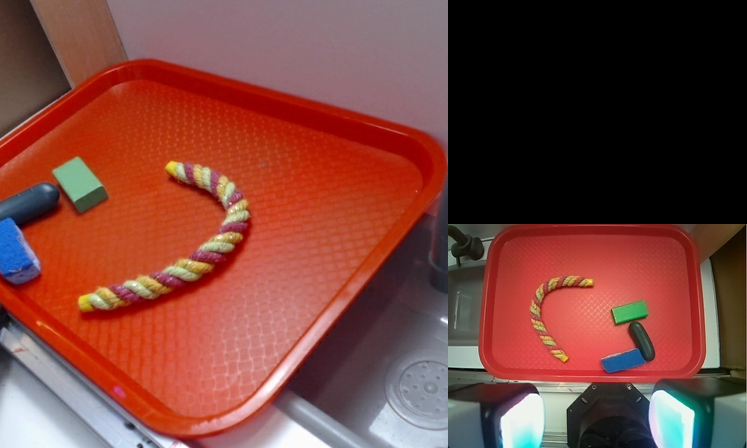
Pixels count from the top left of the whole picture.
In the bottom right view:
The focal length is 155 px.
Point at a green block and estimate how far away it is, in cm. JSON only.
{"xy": [630, 312], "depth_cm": 27.1}
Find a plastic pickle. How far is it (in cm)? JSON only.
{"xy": [642, 340], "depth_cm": 25.2}
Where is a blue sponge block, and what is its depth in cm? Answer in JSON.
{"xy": [622, 360], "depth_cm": 25.5}
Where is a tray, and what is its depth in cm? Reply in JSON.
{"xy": [588, 368], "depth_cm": 27.7}
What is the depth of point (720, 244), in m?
0.234
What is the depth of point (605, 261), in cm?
29.0
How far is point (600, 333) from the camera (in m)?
0.281
